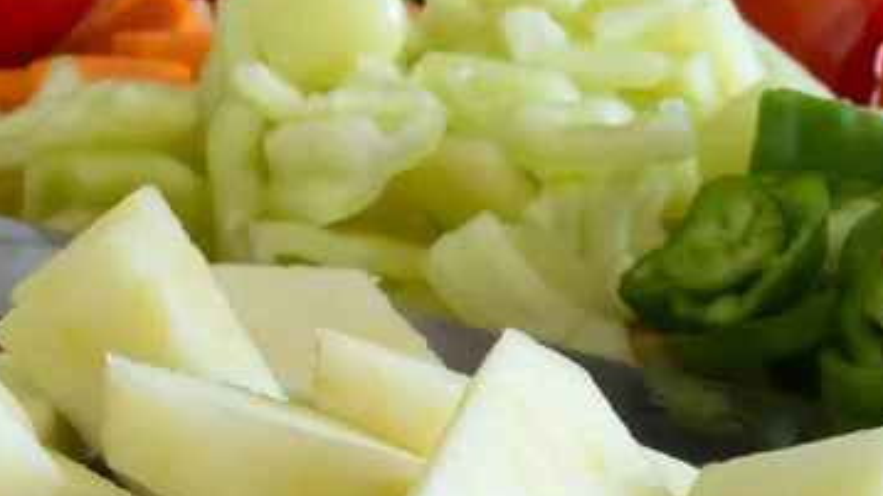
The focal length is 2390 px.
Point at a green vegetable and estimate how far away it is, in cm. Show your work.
Pixel: (733, 255)
Opposite edges: (635, 312), (827, 201)
Apparent size = sqrt((827 - 635)^2 + (312 - 201)^2) = 222 px
Actual size ≈ 2.5 cm
Distance = focal length * actual size / apparent size = 2390 * 2.5 / 222 = 26.9 cm
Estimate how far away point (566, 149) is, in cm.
28.3
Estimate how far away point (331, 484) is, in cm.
19.4
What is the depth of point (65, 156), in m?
0.302
